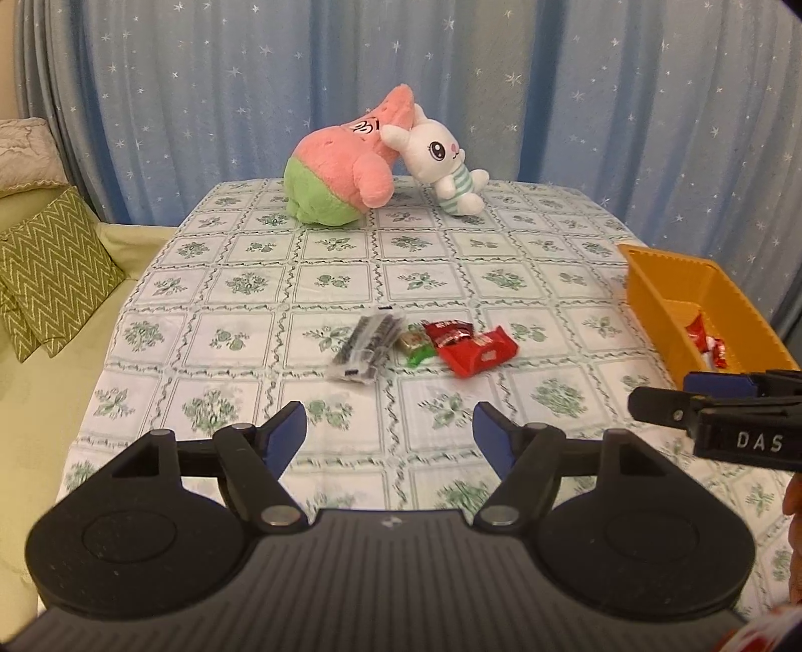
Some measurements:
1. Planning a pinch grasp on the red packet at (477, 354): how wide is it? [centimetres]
3.0 centimetres
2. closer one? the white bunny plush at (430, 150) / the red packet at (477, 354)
The red packet
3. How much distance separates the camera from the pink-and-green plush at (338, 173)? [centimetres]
45.1 centimetres
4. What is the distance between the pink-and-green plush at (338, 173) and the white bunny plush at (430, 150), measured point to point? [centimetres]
13.5 centimetres
